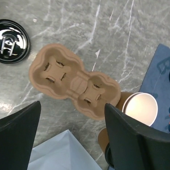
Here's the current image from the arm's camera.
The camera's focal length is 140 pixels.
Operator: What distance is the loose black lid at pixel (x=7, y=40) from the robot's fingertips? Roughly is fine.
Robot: 25 cm
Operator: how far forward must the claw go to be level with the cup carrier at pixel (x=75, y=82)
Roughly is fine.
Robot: 13 cm
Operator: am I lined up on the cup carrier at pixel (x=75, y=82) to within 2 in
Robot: nope
